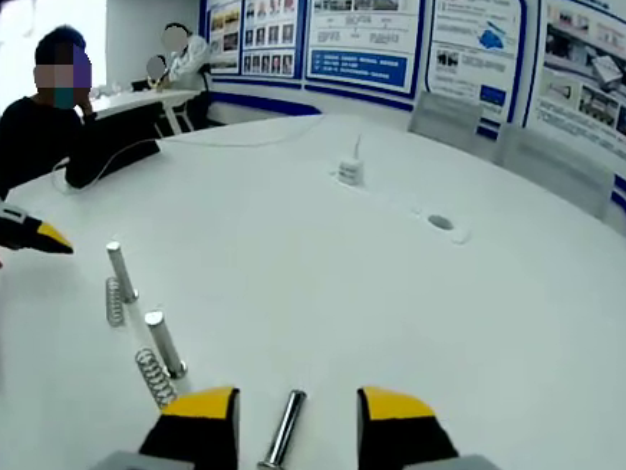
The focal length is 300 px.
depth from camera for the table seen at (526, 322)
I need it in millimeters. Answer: Around 251 millimeters.
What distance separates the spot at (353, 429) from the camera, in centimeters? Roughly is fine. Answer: It's 16 centimeters away.
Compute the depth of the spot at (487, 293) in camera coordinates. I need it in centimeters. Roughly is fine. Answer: Approximately 29 centimeters.
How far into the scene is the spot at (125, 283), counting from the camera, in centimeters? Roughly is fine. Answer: I'd estimate 23 centimeters.
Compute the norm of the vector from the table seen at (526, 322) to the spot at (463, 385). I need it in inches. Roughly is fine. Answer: Looks like 5 inches.
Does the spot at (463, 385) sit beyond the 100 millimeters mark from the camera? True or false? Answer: True.
